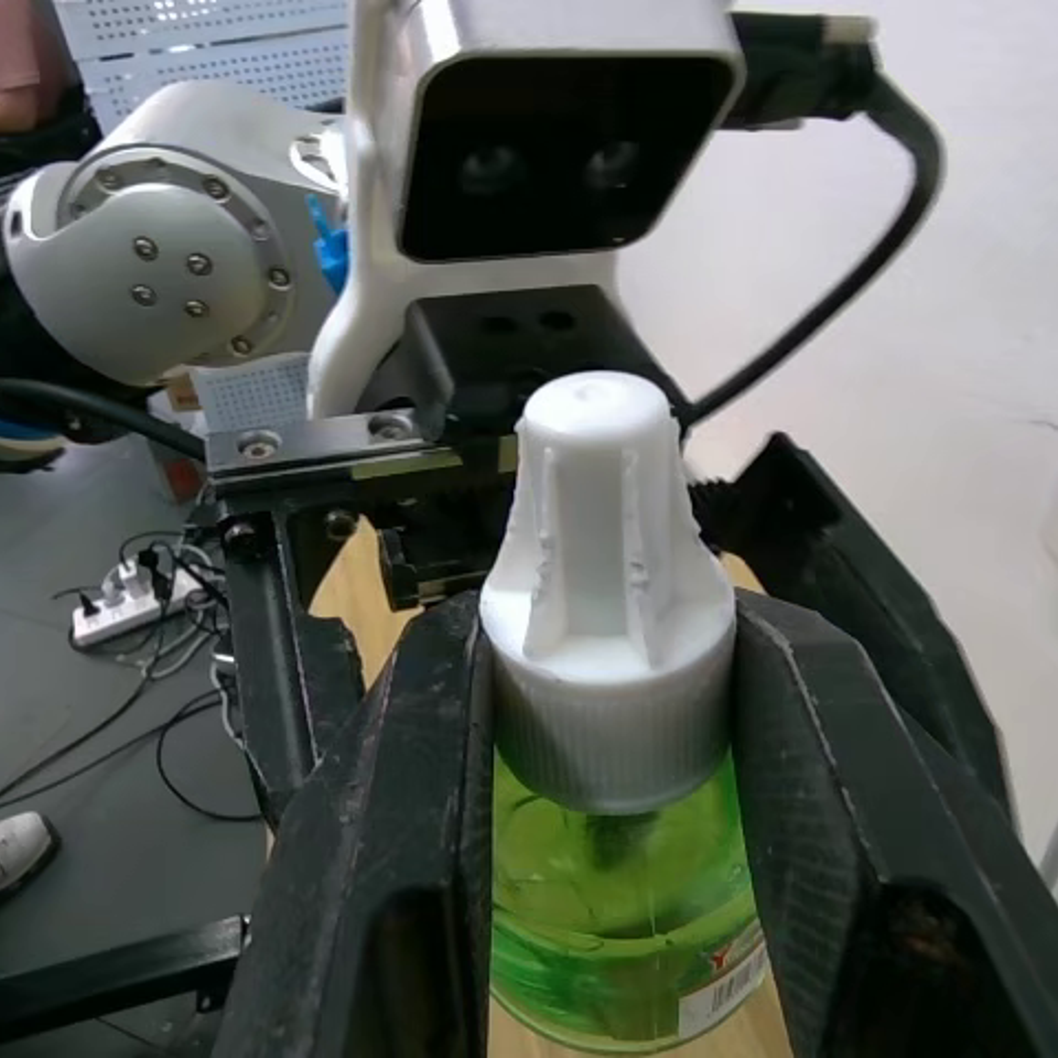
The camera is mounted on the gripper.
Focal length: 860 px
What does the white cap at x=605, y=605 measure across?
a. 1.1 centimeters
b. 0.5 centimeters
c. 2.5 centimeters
c
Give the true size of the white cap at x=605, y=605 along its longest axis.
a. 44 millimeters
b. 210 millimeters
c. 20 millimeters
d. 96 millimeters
a
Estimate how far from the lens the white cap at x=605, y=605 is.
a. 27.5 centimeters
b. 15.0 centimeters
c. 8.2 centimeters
c
